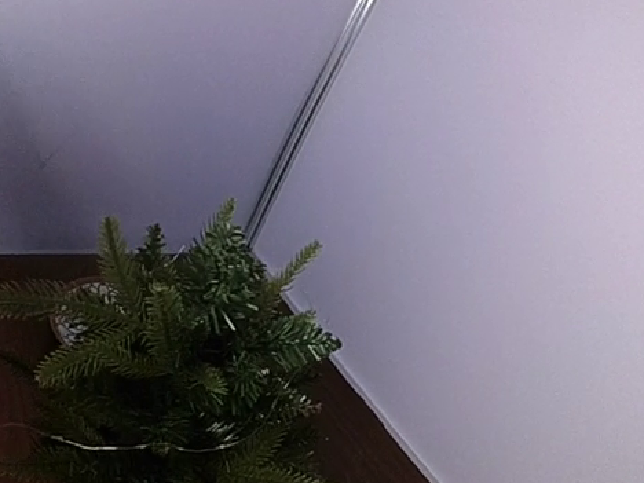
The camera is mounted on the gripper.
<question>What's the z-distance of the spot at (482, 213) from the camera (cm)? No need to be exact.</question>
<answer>about 72 cm</answer>
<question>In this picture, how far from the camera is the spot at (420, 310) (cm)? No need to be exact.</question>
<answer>about 80 cm</answer>
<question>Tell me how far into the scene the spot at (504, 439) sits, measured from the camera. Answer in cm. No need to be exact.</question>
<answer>about 67 cm</answer>
